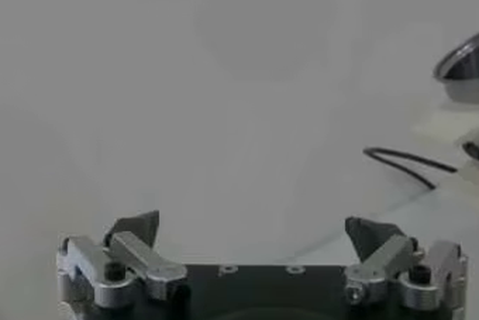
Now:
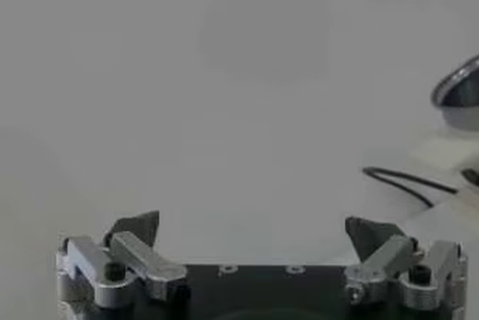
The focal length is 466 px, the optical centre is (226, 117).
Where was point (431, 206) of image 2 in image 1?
[432, 188]
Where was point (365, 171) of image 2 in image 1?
[365, 151]
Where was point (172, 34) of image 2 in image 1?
[173, 13]
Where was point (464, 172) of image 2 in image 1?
[466, 147]
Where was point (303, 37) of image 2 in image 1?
[305, 16]
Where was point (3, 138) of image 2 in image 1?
[3, 118]
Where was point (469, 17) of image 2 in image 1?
out of view
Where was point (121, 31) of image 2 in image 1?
[121, 10]
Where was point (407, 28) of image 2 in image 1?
[411, 8]
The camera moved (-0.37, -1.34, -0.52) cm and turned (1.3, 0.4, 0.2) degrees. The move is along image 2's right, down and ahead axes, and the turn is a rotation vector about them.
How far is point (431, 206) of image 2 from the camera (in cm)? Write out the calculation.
Match in image 1: (432, 188)
Lens distortion: small
Corrected for the turn = (432, 188) rotated by (-1.3, -0.4, -0.2) degrees = (429, 198)
Parallax in y = 198 - 206 = -8 px, too small to triangulate
Depth by eye ~ 70.3 cm
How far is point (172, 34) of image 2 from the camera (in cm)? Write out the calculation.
Match in image 1: (173, 13)
Lens distortion: small
Corrected for the turn = (173, 13) rotated by (-1.3, -0.4, -0.2) degrees = (170, 24)
Parallax in y = 24 - 34 = -10 px
Pixels from centre = 24 - 117 = -93 px
Depth = (focal length * move down - pixels from centre * move ahead) / parallax = (466 * (-1.34) - (-93) * (-0.52)) / (-10) = (-624.44 - 48.36) / (-10) = -672.8 / (-10) = 67.3 cm
